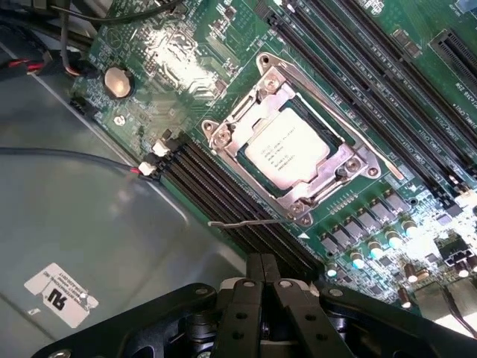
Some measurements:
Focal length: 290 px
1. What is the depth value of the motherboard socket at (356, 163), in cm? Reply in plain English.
Measured from the camera, the motherboard socket at (356, 163) is 17.9cm away.
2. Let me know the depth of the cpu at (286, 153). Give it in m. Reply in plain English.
The cpu at (286, 153) has a depth from the camera of 0.186m.
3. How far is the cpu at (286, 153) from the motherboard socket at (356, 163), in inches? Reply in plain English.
Measured in 3D, the distance from the cpu at (286, 153) to the motherboard socket at (356, 163) is 1.7in.
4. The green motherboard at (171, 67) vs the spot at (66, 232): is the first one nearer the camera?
Nope.
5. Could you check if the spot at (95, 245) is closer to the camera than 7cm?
Nope.
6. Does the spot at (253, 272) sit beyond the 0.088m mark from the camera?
Yep.
